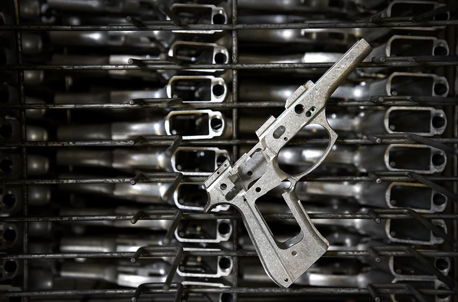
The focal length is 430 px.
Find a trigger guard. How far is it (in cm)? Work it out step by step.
Pixel: (330, 145)
Edges: (300, 178), (324, 111)
Apparent size = sqrt((324 - 300)^2 + (178 - 111)^2) = 71 px
Physical size: about 5.9 cm
Distance = focal length * physical size / apparent size = 430 * 5.9 / 71 = 35.7 cm
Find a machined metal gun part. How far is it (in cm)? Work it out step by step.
Pixel: (271, 175)
Edges: (266, 270), (361, 39)
Apparent size = sqrt((361 - 266)^2 + (270 - 39)^2) = 250 px
Physical size: about 20.8 cm
Distance = focal length * physical size / apparent size = 430 * 20.8 / 250 = 35.8 cm
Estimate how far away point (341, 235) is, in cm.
43.5
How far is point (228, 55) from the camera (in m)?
0.382
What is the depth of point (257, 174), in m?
0.361
